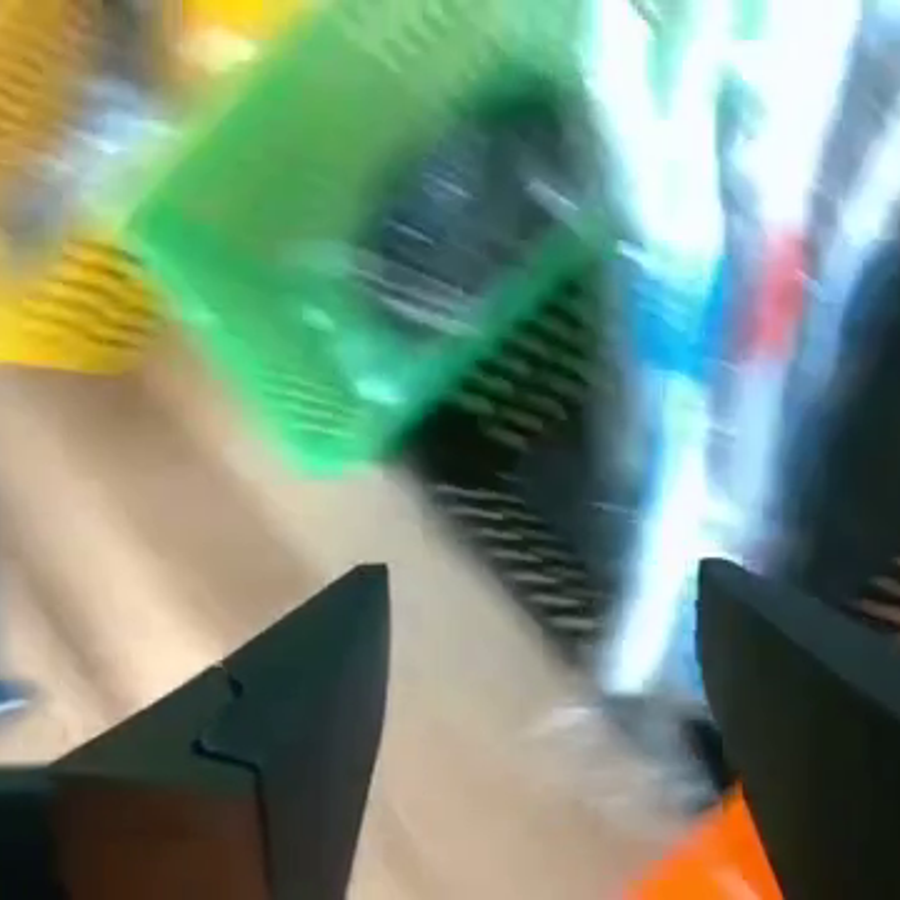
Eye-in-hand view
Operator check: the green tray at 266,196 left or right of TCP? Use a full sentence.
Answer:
The lateral correction needed for the green tray at 266,196 is to the left.
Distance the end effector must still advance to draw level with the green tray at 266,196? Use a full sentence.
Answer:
Along the gripper's pointing direction, the green tray at 266,196 lies ahead of the fingertips by 17.4 centimeters.
